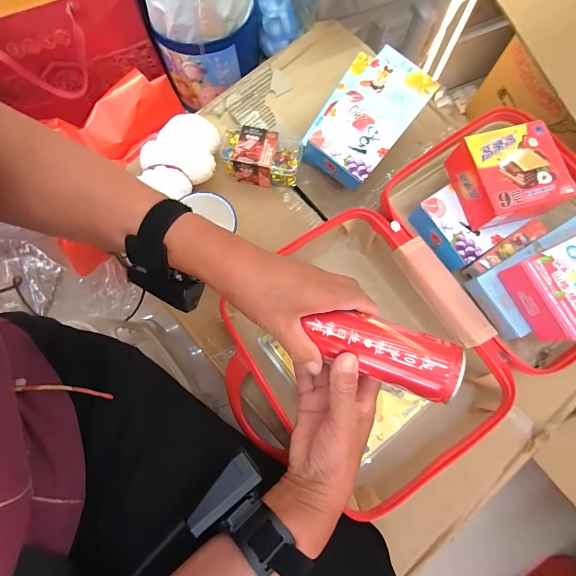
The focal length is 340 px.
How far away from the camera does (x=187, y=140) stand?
1.612 ft

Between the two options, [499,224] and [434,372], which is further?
[499,224]

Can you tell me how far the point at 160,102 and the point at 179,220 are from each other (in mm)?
466

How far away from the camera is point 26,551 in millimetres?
233

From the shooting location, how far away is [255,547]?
0.816 ft

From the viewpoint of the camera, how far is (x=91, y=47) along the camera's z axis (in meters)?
0.567

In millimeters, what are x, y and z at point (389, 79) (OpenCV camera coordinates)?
(140, -288, 475)

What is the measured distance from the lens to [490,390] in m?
0.403

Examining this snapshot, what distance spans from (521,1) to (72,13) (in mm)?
708

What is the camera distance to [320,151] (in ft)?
1.532

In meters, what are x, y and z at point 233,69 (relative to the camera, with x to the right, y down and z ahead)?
(-0.102, -0.407, 0.638)

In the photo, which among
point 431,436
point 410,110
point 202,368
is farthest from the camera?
point 202,368

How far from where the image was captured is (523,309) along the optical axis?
377mm

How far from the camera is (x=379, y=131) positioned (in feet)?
1.530

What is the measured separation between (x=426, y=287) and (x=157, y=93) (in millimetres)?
560

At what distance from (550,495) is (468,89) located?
0.953 meters

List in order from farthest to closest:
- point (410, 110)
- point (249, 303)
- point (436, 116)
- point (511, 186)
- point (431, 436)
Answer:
point (436, 116)
point (410, 110)
point (431, 436)
point (511, 186)
point (249, 303)

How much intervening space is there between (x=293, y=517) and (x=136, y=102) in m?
0.668

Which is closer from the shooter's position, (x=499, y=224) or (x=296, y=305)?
(x=296, y=305)

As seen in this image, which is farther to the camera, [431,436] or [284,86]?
[284,86]

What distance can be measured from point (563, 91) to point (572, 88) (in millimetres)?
12

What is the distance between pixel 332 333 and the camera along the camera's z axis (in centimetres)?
30.2

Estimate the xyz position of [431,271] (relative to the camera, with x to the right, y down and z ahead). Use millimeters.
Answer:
(179, -20, 424)
